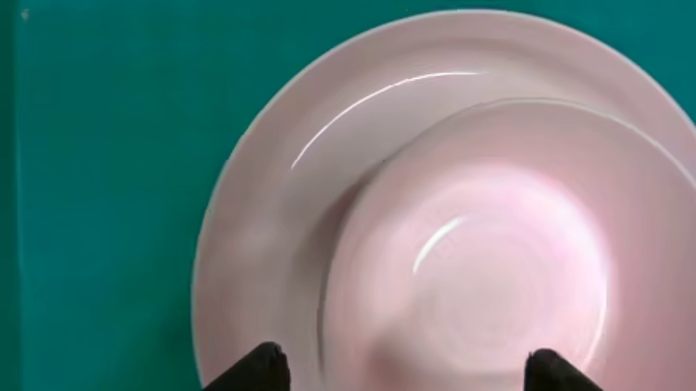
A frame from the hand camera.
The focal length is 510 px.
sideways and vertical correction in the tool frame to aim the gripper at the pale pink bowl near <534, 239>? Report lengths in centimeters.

Right: 4.7 centimeters, down: 2.5 centimeters.

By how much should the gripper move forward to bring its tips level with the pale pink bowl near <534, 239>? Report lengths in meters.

0.088 meters.

